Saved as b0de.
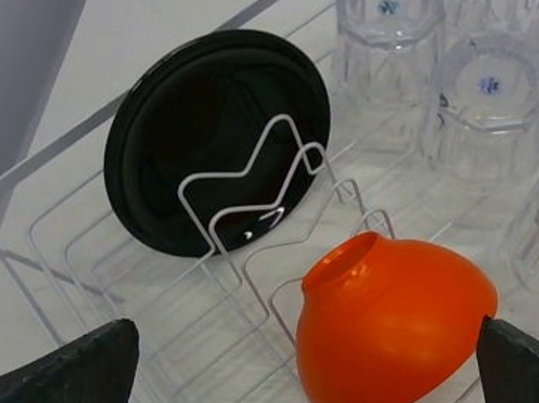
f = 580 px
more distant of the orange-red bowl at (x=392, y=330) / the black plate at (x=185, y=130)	the black plate
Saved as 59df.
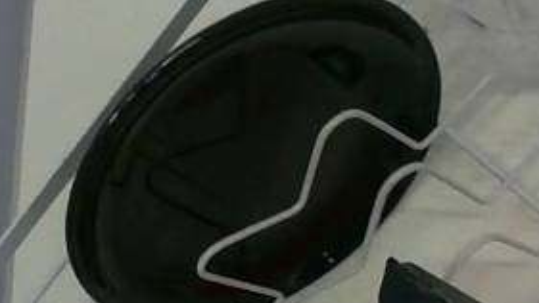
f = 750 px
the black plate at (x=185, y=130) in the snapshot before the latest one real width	145mm
